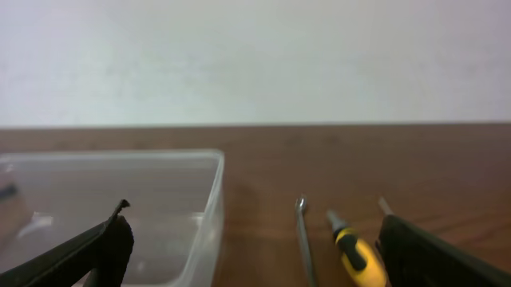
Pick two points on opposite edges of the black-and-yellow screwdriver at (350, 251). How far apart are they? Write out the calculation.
True size ≈ 3.0 cm
Endpoints: (341, 257), (366, 242)
Apparent size = √((366 − 341)² + (257 − 242)²) = 29 px
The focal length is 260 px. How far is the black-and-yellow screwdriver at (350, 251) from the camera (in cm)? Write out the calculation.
Distance from the camera = focal length × true size ÷ apparent size = 260 × 3.0 ÷ 29 = 26.9 cm
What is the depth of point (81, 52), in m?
0.593
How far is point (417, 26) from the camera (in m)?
0.502
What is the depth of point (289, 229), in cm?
33.2
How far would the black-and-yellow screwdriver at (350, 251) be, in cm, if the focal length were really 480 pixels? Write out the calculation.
Distance from the camera = focal length × true size ÷ apparent size = 480 × 3.0 ÷ 29 = 49.7 cm
